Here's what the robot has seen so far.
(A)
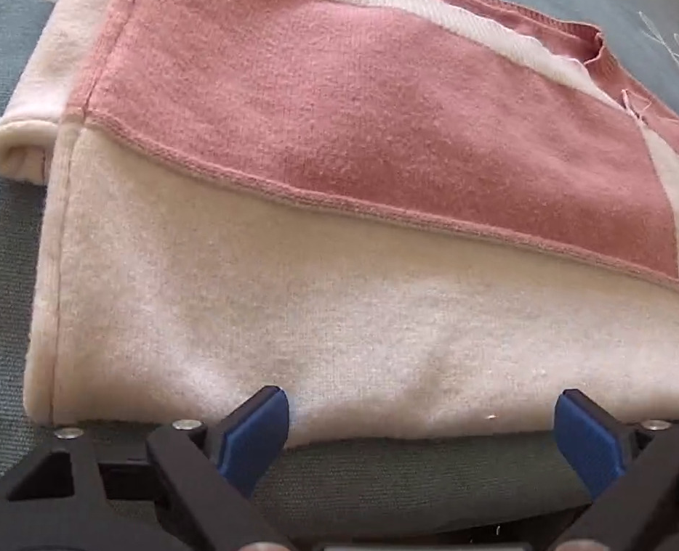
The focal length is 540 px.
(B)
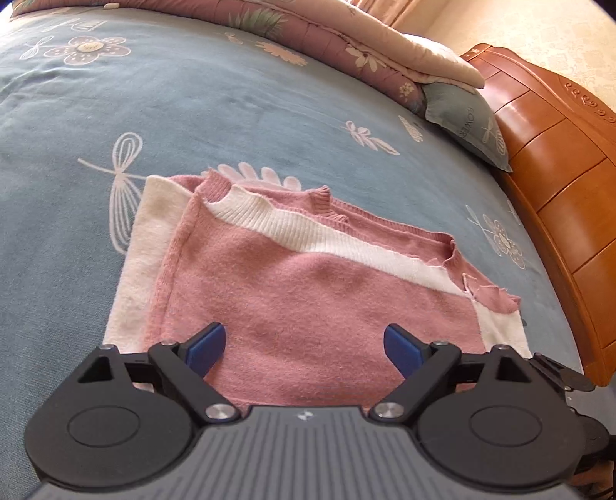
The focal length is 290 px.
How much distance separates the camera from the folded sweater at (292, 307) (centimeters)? Roughly 18.0 cm.
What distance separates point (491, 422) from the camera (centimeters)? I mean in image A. Estimated at 17.4 cm.
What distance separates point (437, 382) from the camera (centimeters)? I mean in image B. About 7.1 cm from the camera.
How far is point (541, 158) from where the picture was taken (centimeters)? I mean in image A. Roughly 23.1 cm.
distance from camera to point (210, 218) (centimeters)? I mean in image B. It's 18.8 cm away.
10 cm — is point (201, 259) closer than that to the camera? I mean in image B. No
